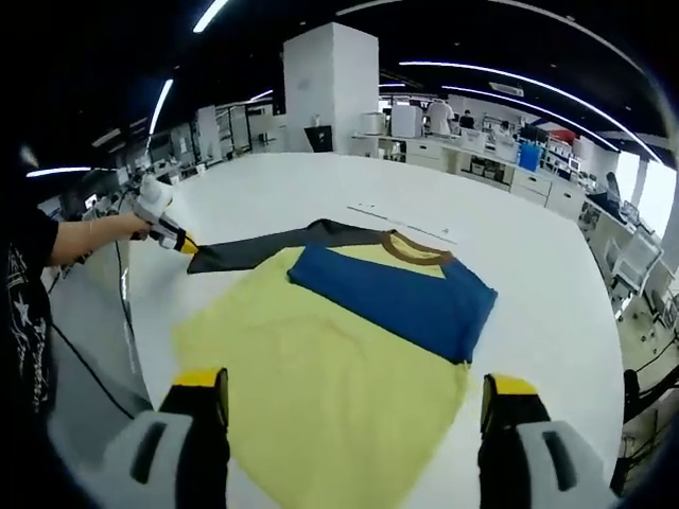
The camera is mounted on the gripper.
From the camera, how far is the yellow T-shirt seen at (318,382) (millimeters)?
Depth: 216 mm.

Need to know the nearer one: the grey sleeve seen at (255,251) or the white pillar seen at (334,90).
The grey sleeve is closer.

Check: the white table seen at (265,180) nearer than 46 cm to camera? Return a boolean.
False

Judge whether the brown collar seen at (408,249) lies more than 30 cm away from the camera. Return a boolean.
True

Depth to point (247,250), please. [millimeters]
I'd estimate 420 mm.

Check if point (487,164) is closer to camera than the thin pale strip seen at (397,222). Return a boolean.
False

